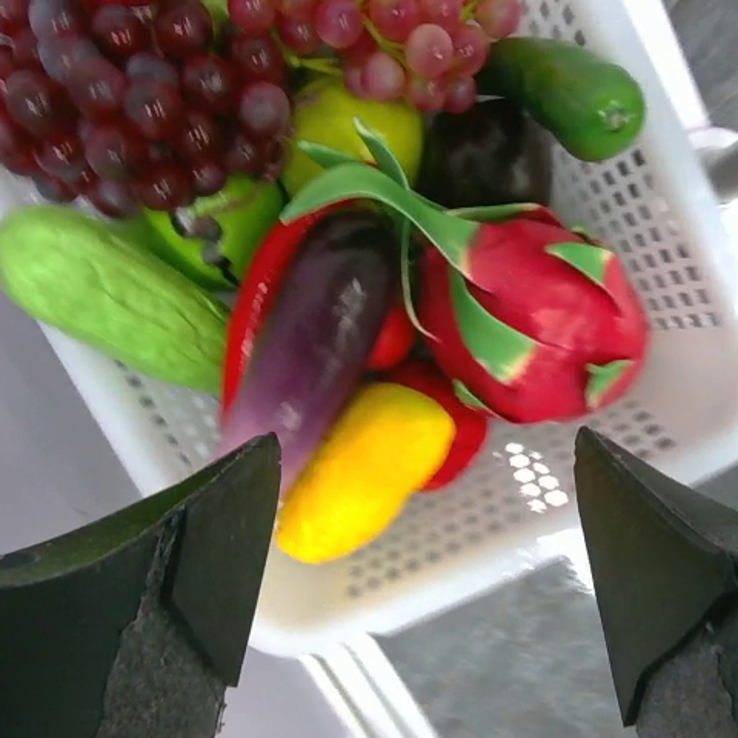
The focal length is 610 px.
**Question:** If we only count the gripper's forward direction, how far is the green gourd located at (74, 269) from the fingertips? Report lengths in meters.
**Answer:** about 0.087 m

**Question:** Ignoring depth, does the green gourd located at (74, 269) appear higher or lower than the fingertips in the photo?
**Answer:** higher

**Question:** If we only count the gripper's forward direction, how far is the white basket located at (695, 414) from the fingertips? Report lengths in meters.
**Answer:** about 0.070 m

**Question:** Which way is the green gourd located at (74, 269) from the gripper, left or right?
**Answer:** left

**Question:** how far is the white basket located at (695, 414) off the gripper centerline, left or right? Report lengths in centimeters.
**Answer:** right: 11.5 cm

